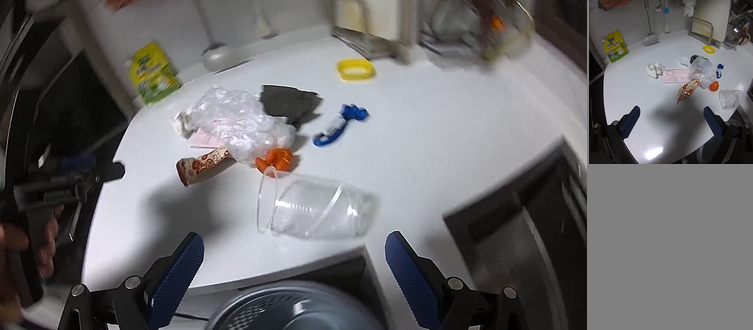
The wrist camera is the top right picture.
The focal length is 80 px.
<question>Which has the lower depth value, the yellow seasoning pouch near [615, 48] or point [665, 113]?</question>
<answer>Point [665, 113]</answer>
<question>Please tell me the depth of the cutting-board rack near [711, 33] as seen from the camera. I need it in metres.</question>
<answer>0.373 m</answer>
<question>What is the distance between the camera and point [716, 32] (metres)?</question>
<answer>0.350 m</answer>
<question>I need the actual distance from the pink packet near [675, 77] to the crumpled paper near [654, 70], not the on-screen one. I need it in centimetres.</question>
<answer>8.2 cm</answer>
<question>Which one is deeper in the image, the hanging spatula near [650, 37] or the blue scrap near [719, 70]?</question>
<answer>The hanging spatula</answer>
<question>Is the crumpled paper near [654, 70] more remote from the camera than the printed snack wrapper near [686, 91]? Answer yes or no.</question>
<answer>Yes</answer>
